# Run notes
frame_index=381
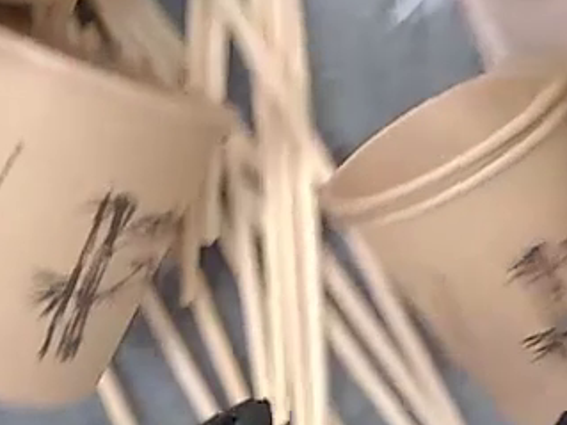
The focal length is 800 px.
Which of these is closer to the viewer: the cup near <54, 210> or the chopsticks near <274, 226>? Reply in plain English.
Measured from the camera, the closer of the cup near <54, 210> and the chopsticks near <274, 226> is the cup.

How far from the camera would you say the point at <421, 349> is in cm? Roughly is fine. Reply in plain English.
The point at <421, 349> appears at a camera distance of 27 cm.

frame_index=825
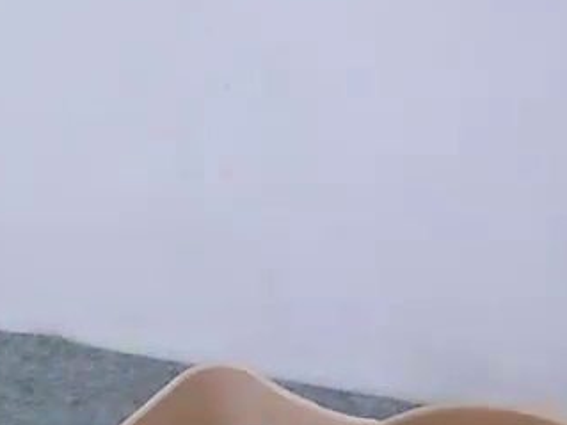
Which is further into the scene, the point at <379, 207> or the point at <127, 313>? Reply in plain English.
Between the point at <127, 313> and the point at <379, 207>, the one that lies farther from the camera is the point at <127, 313>.

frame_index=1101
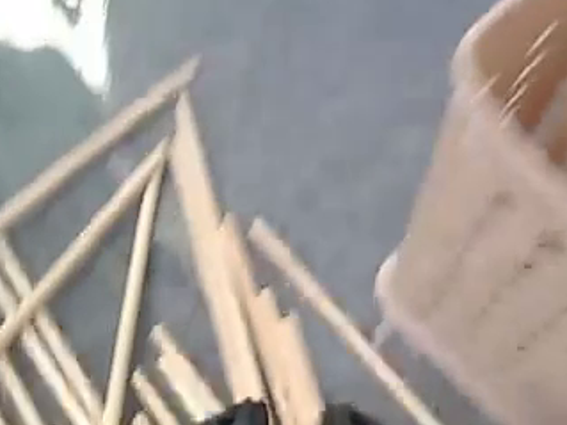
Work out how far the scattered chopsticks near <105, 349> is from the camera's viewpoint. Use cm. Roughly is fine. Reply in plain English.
The scattered chopsticks near <105, 349> are at a depth of 31 cm.

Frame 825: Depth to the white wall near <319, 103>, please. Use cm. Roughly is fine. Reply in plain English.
Seen from the camera, the white wall near <319, 103> lies at a depth of 39 cm.

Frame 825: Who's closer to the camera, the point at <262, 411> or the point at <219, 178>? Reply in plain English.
From the camera's viewpoint, the closer of the point at <262, 411> and the point at <219, 178> is the point at <262, 411>.

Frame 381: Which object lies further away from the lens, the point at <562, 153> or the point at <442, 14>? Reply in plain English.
Between the point at <562, 153> and the point at <442, 14>, the more distant from the lens is the point at <442, 14>.

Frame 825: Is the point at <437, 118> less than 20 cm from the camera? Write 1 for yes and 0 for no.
0

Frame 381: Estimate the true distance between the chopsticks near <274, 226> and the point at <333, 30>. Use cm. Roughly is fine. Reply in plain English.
The actual distance between the chopsticks near <274, 226> and the point at <333, 30> is close to 6 cm.

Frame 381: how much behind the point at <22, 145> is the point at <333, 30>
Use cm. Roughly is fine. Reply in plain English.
The depth of the point at <333, 30> minus the depth of the point at <22, 145> comes out to 8 cm.

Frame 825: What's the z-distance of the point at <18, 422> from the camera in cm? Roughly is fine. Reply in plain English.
Looking through the camera, the point at <18, 422> is about 44 cm away.

